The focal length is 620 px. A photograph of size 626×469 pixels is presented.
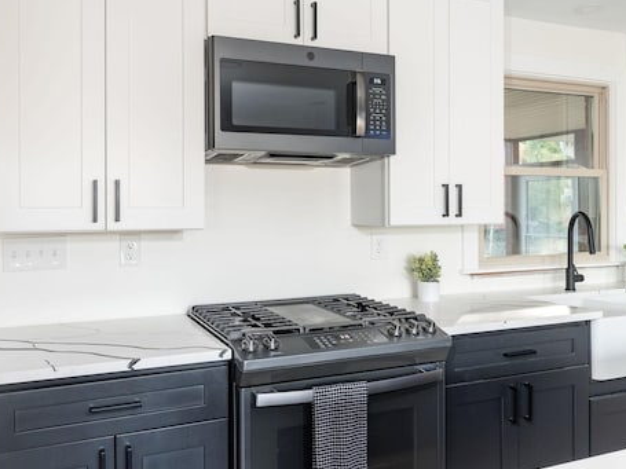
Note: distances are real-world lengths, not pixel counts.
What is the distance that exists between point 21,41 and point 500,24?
2.02 metres

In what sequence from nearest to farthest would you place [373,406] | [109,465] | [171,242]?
[109,465] < [373,406] < [171,242]

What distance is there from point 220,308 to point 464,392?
0.99m

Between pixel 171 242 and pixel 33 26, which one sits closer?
pixel 33 26

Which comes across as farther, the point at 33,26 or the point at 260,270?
the point at 260,270

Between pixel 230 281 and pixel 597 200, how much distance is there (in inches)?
89.3

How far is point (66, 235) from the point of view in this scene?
2.35m

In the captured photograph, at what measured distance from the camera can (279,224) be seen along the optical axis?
2.73 meters

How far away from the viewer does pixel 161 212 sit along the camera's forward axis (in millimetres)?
2194

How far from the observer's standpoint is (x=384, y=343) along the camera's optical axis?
212 centimetres

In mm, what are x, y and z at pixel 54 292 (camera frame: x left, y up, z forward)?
(980, -219, 2335)

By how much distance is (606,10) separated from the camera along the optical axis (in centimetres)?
320

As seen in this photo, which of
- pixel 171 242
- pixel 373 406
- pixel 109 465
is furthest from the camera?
pixel 171 242

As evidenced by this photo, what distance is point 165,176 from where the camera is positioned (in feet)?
7.21

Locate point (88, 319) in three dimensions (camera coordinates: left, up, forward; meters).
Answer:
(0.87, -0.33, 2.39)

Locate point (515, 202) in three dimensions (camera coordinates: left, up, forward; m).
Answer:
(-1.09, 0.17, 3.39)

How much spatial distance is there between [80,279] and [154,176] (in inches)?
21.3

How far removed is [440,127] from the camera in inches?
107

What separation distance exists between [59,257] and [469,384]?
1.63 meters

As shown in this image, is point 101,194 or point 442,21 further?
point 442,21

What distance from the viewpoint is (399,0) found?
2589 mm

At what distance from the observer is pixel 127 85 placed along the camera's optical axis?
2131mm

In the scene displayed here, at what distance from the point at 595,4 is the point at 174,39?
2162mm
